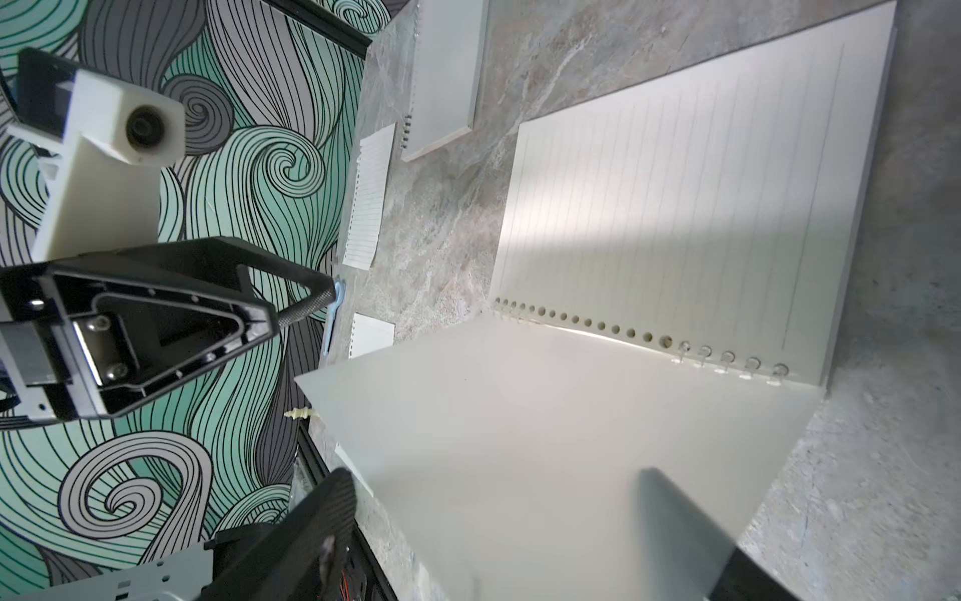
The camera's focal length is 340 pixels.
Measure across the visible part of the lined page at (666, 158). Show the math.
Physical size ≈ 21.2 cm
Opposite edges: (519, 131), (862, 195)
Size in the image = √((862 - 519)² + (195 - 131)²) = 349 px
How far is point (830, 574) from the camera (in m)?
0.13
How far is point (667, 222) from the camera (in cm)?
19.2
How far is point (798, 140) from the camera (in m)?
0.15
